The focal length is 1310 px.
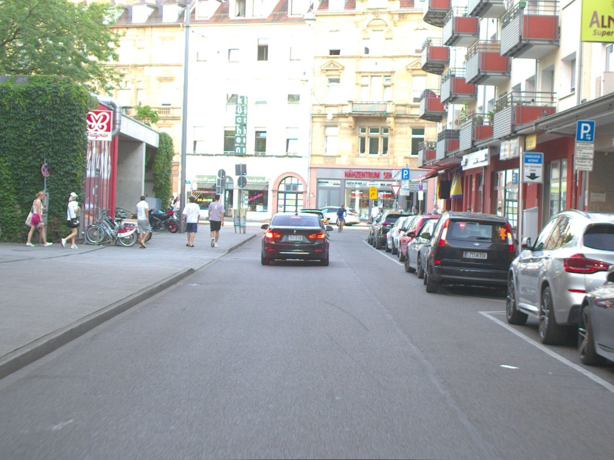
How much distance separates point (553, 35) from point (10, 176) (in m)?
18.2

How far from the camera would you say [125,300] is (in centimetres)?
2010

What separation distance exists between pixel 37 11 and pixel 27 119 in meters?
14.0

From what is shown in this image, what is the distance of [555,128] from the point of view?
123ft

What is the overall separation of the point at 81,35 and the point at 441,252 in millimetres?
42948

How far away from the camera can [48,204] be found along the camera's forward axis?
136 feet

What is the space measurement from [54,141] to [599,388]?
33.5 metres

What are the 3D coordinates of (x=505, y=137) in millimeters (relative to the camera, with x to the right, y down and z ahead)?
(6688, -3099, 44286)

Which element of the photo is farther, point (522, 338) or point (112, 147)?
point (112, 147)

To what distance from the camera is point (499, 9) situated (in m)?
52.0

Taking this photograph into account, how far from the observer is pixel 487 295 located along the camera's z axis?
2566 cm

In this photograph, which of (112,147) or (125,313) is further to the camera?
(112,147)

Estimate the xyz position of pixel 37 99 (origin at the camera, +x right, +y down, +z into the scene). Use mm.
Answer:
(-8896, -4294, 43495)

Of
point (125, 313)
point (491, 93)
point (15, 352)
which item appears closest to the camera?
point (15, 352)

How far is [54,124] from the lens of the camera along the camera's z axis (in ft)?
143

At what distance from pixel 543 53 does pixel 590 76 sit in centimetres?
489

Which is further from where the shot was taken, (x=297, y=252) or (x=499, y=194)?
(x=499, y=194)

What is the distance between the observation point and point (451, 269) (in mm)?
24575

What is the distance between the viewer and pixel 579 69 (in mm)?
40570

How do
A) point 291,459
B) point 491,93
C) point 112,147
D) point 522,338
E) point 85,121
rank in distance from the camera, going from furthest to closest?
point 491,93
point 112,147
point 85,121
point 522,338
point 291,459

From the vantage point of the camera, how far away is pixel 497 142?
47.9 metres

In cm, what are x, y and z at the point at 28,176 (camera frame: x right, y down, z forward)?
(-920, -176, 4354)

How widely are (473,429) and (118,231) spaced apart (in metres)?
36.6
